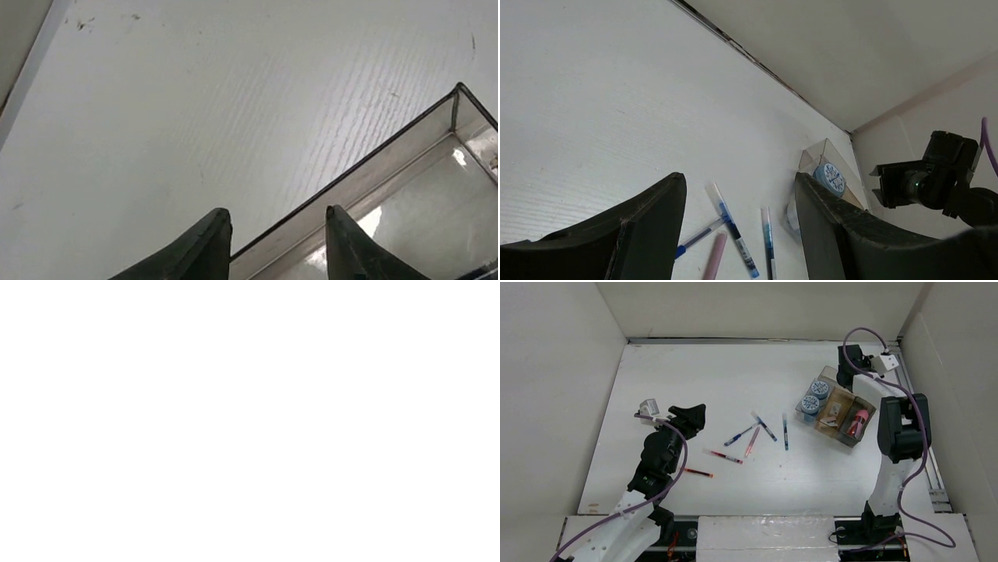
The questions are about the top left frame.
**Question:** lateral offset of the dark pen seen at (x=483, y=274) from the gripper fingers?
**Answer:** Right 93 mm.

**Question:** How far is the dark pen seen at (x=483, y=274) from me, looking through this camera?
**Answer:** 205 mm.

